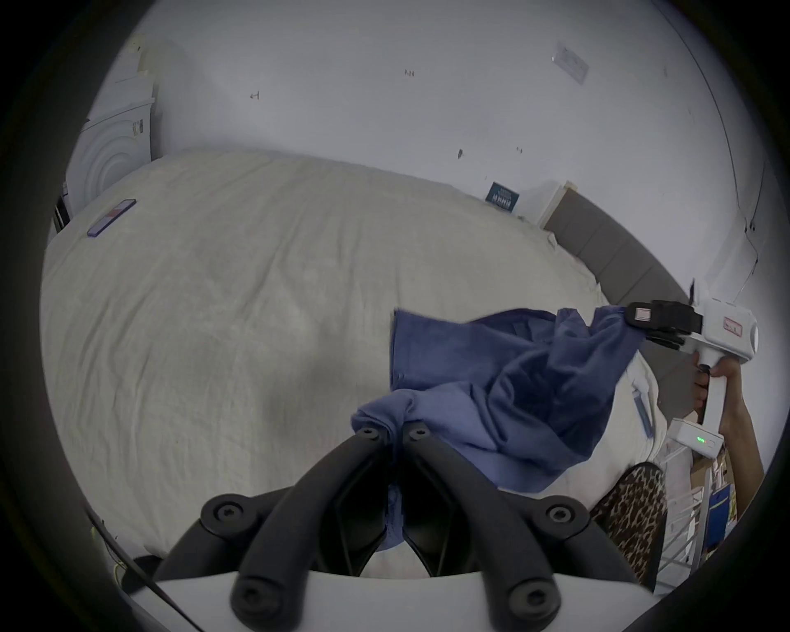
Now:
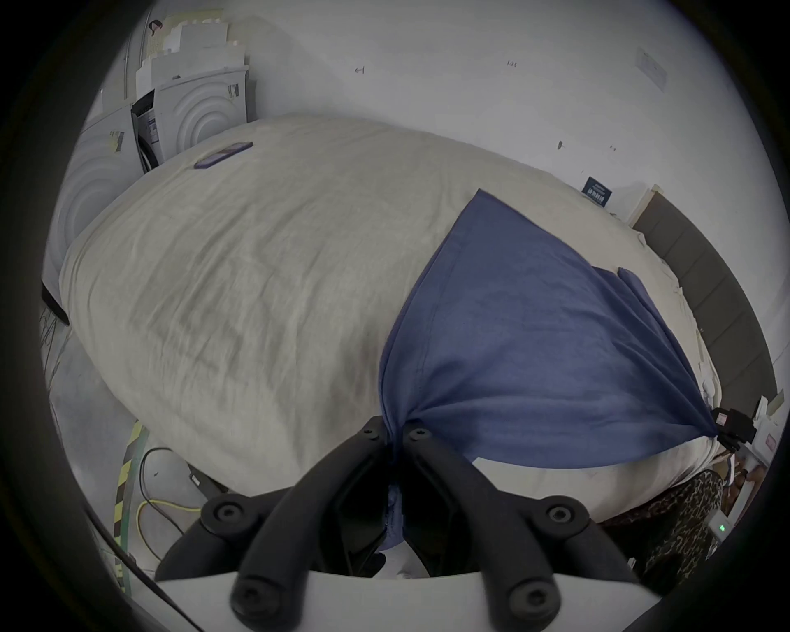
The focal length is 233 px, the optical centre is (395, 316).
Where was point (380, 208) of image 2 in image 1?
[205, 288]
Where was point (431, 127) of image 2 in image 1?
[324, 150]
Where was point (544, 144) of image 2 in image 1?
[443, 155]
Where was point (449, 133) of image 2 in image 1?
[342, 155]
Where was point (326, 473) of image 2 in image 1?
on the gripper
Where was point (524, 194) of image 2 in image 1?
[395, 220]
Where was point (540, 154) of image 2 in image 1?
[439, 165]
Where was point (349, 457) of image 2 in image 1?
on the gripper
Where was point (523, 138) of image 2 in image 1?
[420, 152]
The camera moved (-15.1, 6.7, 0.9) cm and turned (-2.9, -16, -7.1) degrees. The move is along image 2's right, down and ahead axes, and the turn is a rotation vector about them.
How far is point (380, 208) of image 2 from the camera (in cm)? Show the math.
Same point in image 1: (205, 288)
Lens distortion: too large to triangulate
Depth by eye: about 29.1 cm
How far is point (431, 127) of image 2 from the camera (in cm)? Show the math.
Same point in image 1: (324, 150)
Lens distortion: too large to triangulate
Depth by eye: about 83.8 cm
